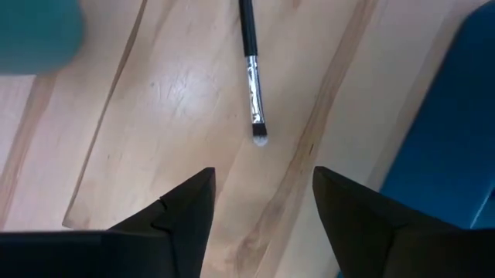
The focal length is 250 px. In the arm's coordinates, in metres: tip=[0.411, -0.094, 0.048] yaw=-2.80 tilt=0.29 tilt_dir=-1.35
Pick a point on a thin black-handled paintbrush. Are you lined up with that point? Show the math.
Thin black-handled paintbrush: at (260, 134)
Going straight down, the gripper lands at: (259, 159)
Error right in the picture ≈ -0.001 m
Error up in the picture ≈ 0.016 m
Picture right, in the arm's axes = (cos(yaw), sin(yaw)) = (cos(-2.80), sin(-2.80)) = (-0.942, -0.335)
Picture up, in the arm's axes = (-sin(yaw), cos(yaw)) = (0.335, -0.942)
Move = error right * picture right + error up * picture up = -0.001 * (-0.942, -0.335) + 0.016 * (0.335, -0.942) = (0.006, -0.015) m
Target = tip + move = (0.411, -0.094) + (0.006, -0.015) = (0.417, -0.109) m
Distance to move = sqrt(0.006^2 + (-0.015)^2) = 0.016 m
Lined up (within 0.02 m)? 0.016 < 0.02, so yes
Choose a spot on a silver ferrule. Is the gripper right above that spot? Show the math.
Silver ferrule: at (251, 59)
Going straight down, the gripper lands at: (259, 159)
Error right in the picture ≈ -0.006 m
Error up in the picture ≈ 0.061 m
Picture right, in the arm's axes = (cos(yaw), sin(yaw)) = (cos(-2.80), sin(-2.80)) = (-0.942, -0.335)
Picture up, in the arm's axes = (-sin(yaw), cos(yaw)) = (0.335, -0.942)
Move = error right * picture right + error up * picture up = -0.006 * (-0.942, -0.335) + 0.061 * (0.335, -0.942) = (0.026, -0.055) m
Target = tip + move = (0.411, -0.094) + (0.026, -0.055) = (0.437, -0.149) m
Distance to move = sqrt(0.026^2 + (-0.055)^2) = 0.061 m
Lined up (within 0.02 m)? 0.061 >= 0.02, so no
